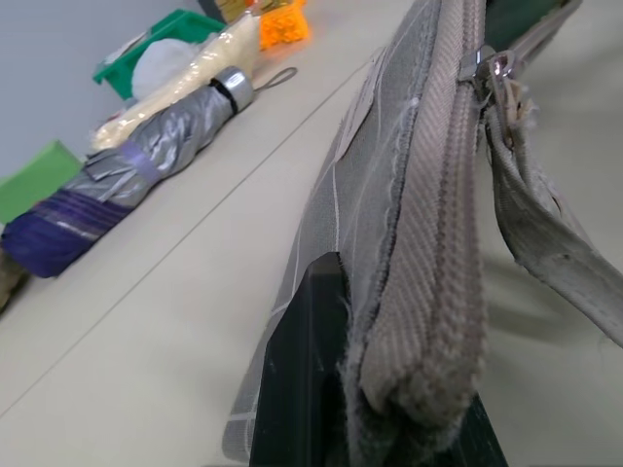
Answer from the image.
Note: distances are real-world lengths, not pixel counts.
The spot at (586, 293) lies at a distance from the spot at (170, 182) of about 30.6 cm.
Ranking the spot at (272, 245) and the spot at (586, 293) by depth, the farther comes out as the spot at (272, 245).
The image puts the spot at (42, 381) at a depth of 22.0 cm.
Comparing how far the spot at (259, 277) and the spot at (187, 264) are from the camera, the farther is the spot at (187, 264).
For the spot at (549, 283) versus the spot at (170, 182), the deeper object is the spot at (170, 182).
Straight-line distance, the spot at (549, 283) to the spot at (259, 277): 12.7 cm.
